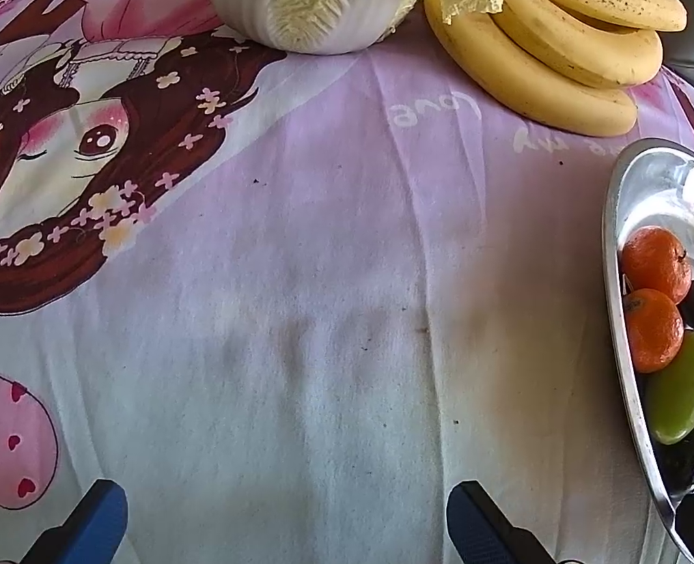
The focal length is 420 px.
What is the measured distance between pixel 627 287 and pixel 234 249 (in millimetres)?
179

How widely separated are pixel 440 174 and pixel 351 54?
0.308 ft

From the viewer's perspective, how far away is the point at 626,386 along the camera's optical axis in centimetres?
13.0

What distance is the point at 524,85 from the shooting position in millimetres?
200

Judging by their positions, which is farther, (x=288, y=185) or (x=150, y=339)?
(x=288, y=185)

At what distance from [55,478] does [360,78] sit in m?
0.23

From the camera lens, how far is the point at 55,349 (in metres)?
0.13

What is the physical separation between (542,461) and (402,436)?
60 millimetres

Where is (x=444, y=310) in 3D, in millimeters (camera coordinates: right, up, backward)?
(38, -10, -160)

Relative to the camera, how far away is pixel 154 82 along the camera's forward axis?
19.2 cm

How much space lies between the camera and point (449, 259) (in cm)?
16.9

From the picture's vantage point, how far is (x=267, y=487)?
0.13m

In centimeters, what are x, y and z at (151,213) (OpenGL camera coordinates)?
(-8.0, 3.2, -16.1)

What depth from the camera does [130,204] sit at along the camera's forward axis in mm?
162

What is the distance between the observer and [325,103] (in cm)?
19.5

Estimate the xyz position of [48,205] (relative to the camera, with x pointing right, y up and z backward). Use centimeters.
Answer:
(-13.7, 4.4, -16.0)

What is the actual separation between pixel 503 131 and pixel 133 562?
26.0cm

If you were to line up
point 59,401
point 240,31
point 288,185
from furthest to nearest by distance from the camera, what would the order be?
point 240,31, point 288,185, point 59,401

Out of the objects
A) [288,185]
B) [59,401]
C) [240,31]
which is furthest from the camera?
[240,31]

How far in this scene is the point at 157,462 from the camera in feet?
0.40

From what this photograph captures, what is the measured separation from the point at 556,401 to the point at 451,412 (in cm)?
4.9

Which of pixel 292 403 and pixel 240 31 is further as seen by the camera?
pixel 240 31
